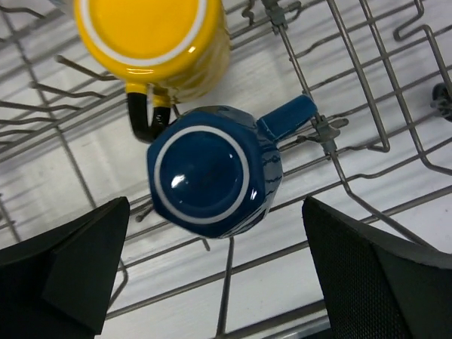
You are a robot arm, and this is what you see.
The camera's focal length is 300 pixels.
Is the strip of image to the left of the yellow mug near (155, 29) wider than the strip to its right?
no
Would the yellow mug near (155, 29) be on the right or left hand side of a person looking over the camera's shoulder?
left
